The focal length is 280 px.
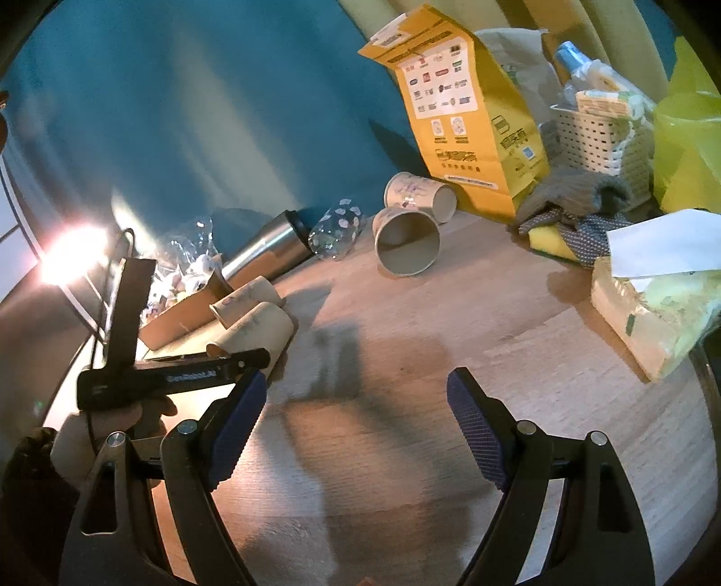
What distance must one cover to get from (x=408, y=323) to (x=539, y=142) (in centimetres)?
25.7

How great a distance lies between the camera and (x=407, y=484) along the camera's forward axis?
0.143m

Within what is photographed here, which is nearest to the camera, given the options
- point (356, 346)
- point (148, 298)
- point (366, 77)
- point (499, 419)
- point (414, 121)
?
point (499, 419)

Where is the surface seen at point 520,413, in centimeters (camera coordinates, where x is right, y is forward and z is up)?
(10.4, 14.2, -7.5)

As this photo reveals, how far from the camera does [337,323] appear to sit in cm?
29.9

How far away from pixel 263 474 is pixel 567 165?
1.487ft

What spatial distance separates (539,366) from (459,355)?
0.064 metres

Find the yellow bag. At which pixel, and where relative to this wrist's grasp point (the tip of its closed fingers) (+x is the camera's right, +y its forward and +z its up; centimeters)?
(464, 121), offset (11.1, 10.1, 21.6)

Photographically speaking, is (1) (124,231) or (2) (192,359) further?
(1) (124,231)

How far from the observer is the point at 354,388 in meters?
0.223

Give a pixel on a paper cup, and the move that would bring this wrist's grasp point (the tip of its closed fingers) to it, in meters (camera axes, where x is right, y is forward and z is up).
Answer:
(259, 328), offset (-0.103, 0.147, 0.002)

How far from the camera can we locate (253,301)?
33.2 cm

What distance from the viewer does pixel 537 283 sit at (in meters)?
0.207

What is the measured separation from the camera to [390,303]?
0.285 meters

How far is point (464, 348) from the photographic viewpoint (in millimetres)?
203

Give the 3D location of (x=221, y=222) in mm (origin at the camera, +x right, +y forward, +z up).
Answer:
(-267, 489, 145)

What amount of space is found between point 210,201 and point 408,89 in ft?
1.301

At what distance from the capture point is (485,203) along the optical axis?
29.8 centimetres

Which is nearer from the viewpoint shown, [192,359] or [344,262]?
[192,359]
